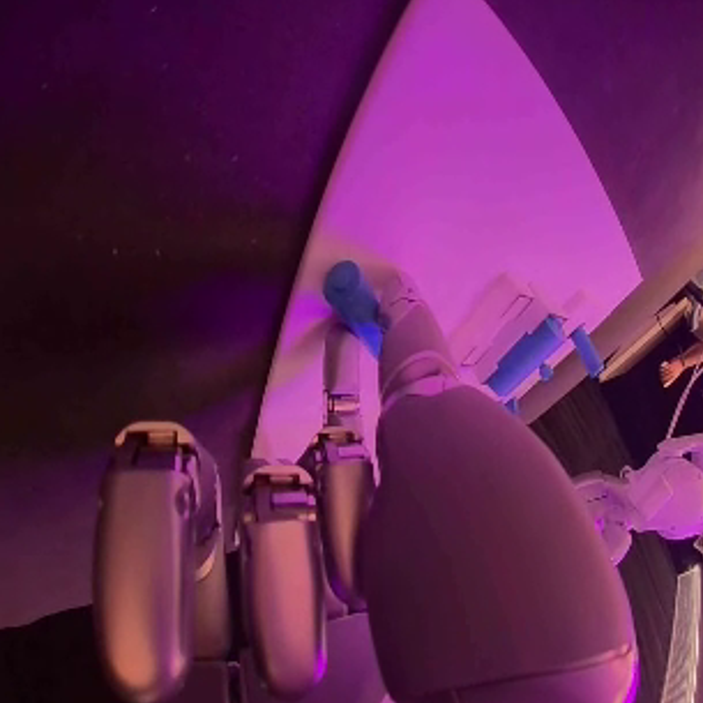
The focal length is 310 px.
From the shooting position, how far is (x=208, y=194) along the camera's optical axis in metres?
0.078

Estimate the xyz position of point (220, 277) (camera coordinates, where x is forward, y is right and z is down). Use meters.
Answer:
(0.097, -0.043, -0.020)

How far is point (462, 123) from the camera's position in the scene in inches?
3.44

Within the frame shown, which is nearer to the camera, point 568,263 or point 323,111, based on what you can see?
point 323,111

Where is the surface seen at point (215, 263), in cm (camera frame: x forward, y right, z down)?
(9.3, -4.2, -2.3)

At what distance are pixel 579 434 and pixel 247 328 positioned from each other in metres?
2.101

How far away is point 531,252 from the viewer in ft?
0.488

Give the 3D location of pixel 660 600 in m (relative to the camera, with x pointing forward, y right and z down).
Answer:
(1.182, 2.254, 1.362)

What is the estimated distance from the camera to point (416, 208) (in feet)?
0.349

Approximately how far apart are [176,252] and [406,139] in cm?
7.1

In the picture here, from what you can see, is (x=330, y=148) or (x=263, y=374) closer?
(x=330, y=148)

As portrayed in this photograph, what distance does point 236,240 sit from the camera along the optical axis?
91 millimetres

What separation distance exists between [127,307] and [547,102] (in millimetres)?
150

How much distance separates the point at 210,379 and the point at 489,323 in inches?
5.63

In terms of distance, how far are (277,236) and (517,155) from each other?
0.090 meters

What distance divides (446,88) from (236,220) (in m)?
0.067

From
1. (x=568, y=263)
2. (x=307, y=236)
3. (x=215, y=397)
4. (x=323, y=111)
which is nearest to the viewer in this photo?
(x=323, y=111)

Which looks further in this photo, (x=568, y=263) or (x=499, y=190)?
(x=568, y=263)

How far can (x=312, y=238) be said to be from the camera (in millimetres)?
101

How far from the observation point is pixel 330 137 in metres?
0.081

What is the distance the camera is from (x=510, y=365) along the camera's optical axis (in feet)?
0.619

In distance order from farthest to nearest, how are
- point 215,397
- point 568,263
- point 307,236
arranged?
point 568,263 → point 215,397 → point 307,236

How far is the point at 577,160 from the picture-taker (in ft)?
0.361
